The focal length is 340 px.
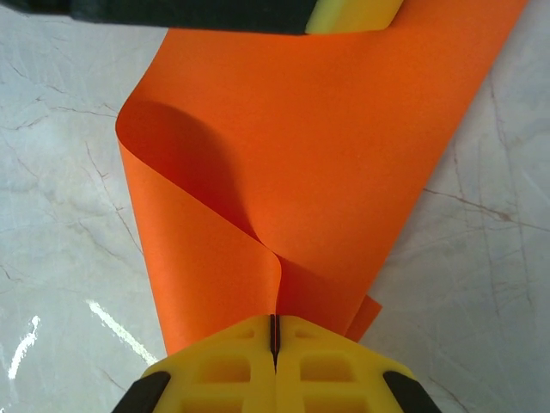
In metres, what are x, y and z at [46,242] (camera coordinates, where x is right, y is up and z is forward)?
(-0.096, -0.015, 0.143)

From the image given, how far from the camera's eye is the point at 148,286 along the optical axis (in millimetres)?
121

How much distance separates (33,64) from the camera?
0.142 meters

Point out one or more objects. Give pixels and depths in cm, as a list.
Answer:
- paper (335,146): 8.8 cm

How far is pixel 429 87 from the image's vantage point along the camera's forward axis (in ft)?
0.260

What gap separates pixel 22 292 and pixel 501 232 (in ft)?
0.604

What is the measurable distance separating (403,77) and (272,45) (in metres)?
0.036

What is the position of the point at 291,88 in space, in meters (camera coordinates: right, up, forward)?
(0.006, 0.033, 0.092)

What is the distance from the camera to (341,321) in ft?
0.295

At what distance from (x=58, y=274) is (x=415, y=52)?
0.152 metres

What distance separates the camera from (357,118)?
0.281 feet

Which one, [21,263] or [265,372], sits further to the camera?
[21,263]

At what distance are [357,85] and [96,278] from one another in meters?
0.117

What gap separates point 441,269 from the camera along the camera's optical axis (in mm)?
83

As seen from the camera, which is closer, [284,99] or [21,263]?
[284,99]

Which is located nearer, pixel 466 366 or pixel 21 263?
pixel 466 366

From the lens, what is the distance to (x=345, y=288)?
89 mm

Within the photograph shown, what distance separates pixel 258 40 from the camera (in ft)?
0.312
